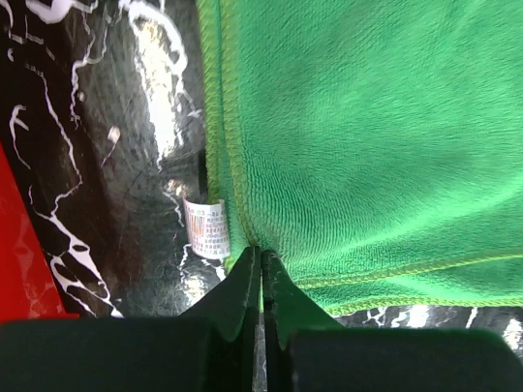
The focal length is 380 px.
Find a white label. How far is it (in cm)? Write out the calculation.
Position in the image: (206, 221)
Opposite edges: (187, 230), (227, 226)
Size in pixels = sqrt((227 - 187)^2 + (230 - 226)^2) = 40 px
Physical size ≈ 1.9 cm
Distance = focal length * physical size / size in pixels = 380 * 1.9 / 40 = 18.1 cm
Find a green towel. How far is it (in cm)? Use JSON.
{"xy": [392, 112], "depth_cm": 14.5}
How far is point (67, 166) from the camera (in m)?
0.163
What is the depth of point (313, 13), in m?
0.130
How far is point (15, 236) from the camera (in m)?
0.156
